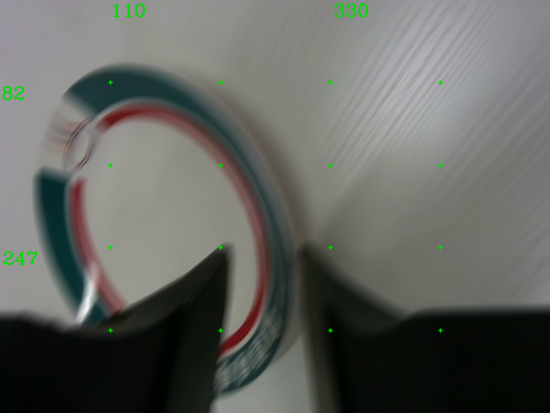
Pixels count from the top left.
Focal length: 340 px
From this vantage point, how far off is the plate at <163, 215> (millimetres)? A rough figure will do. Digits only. 207
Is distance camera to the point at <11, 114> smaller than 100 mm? Nope
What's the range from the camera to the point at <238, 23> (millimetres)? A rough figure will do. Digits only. 164
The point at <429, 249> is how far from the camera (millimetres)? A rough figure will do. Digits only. 148
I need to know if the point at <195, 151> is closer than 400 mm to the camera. Yep
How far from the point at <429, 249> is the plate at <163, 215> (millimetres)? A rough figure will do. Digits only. 149
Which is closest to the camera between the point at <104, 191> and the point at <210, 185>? point at <210, 185>
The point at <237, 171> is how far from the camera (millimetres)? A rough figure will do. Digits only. 171
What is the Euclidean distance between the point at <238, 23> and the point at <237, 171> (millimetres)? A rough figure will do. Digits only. 72
